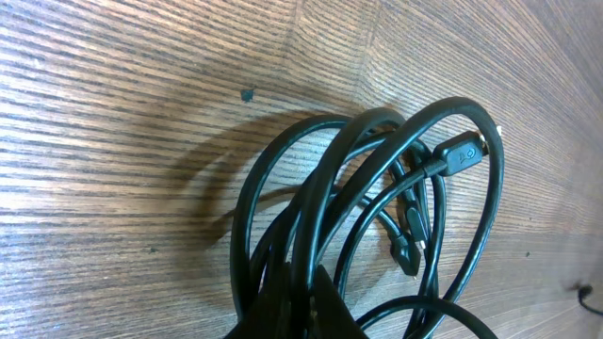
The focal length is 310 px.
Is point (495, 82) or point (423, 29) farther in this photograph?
point (495, 82)

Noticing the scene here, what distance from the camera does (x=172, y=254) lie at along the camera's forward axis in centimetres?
9.9

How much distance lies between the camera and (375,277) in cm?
16.4

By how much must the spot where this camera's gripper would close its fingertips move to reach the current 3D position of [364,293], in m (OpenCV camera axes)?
(0.034, 0.031, 0.066)

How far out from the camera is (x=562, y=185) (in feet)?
1.03

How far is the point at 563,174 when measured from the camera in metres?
0.31

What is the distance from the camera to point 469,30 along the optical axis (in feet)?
0.54

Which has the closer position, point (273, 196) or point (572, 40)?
point (273, 196)

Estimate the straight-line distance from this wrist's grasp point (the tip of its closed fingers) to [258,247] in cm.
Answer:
2.0

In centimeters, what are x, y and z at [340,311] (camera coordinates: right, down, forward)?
(0.8, 3.0, 6.4)

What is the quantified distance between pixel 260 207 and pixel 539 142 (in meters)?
0.26

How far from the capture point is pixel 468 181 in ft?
0.66

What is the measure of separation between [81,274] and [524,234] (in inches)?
13.11

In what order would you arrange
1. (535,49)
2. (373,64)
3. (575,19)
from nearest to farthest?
1. (373,64)
2. (535,49)
3. (575,19)

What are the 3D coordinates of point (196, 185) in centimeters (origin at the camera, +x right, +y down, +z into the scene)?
(-3.4, 0.5, 9.9)

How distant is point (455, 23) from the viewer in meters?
0.16

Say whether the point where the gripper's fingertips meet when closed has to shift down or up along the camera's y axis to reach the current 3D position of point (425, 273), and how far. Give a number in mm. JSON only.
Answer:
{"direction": "down", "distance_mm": 23}

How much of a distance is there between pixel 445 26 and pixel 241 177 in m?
0.13

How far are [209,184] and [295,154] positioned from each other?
34mm

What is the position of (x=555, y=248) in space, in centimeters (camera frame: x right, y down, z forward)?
(29.2, 9.0, 34.8)

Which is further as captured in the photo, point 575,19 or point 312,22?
point 575,19

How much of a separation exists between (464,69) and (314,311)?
0.538 feet

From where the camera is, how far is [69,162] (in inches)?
3.10

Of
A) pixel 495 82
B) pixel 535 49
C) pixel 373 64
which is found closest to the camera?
pixel 373 64

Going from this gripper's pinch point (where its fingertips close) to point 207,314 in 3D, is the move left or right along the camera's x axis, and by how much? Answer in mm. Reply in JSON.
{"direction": "left", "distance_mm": 33}

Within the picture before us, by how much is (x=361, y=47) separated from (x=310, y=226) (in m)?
0.08

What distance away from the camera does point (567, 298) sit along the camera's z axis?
1.435 feet
